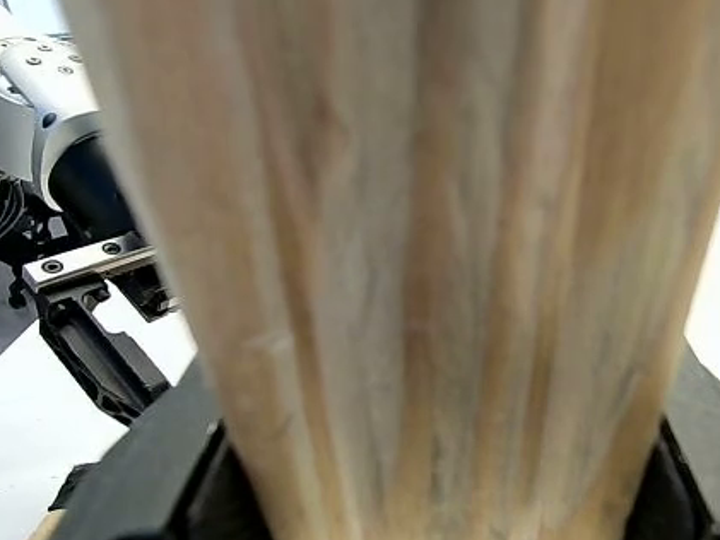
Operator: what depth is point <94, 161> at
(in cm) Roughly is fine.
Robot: 23 centimeters
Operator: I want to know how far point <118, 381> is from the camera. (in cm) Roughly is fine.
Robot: 20 centimeters
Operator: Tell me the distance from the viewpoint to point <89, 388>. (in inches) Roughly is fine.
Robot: 9 inches
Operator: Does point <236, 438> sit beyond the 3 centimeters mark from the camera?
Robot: yes
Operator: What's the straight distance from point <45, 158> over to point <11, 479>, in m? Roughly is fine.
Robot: 0.20 meters
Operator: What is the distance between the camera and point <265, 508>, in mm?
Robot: 67 millimeters
